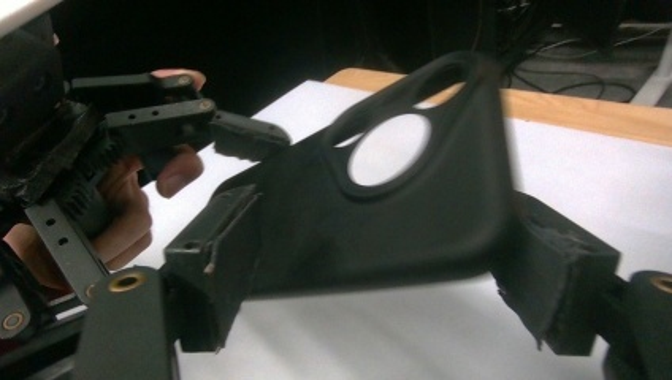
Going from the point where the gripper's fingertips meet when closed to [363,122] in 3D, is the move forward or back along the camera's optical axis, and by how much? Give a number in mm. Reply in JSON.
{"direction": "forward", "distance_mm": 22}

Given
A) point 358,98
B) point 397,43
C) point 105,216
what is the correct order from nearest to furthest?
point 105,216, point 358,98, point 397,43

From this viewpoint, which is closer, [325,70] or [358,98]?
[358,98]

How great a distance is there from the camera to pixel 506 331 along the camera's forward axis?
0.231m

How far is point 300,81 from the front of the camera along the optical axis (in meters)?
1.441

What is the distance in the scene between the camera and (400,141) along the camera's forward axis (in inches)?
4.62

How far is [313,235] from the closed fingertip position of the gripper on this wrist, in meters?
0.019

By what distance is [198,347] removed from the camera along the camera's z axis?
0.071 m

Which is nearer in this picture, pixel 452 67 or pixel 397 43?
pixel 452 67

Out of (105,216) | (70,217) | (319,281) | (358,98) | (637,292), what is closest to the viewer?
(637,292)

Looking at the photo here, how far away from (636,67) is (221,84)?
5.556 ft

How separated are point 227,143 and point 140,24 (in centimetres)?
99.4

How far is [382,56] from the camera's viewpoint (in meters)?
1.548

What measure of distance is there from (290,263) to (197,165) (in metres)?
0.096

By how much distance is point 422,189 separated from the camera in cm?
9.3

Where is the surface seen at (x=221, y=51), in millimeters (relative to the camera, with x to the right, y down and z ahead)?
(-377, -455, 1132)

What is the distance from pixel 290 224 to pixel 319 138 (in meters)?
0.041

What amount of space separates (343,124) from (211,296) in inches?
3.53

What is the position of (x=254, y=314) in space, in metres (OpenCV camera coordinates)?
(-0.070, 0.108, 0.296)

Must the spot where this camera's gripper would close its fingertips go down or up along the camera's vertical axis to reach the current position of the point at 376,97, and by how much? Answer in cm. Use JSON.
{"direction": "up", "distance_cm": 4.2}

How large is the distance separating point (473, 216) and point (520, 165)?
0.303 m

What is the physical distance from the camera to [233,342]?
0.281 metres

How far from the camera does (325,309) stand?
28.0 cm

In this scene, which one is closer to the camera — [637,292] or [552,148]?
[637,292]

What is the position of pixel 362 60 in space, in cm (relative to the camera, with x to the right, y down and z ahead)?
(12.3, -58.5, 156.9)

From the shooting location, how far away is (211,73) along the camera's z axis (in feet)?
3.715

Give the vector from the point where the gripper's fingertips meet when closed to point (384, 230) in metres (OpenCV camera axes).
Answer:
(0.005, 0.005, -0.017)
